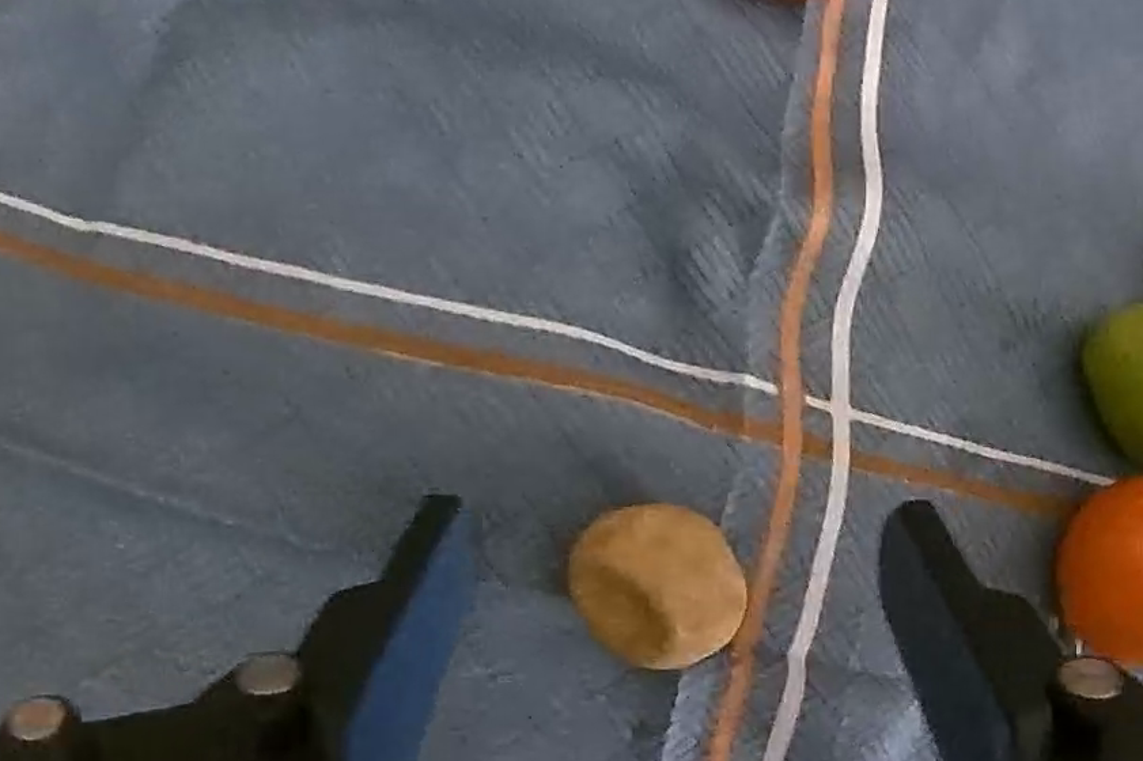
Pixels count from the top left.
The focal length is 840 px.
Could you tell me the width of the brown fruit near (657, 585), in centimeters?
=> Close to 2.5cm.
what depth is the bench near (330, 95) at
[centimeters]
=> Roughly 13.5cm.
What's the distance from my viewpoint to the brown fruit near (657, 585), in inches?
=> 4.5in or so.
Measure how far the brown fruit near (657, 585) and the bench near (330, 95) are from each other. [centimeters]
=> I get 9.8cm.
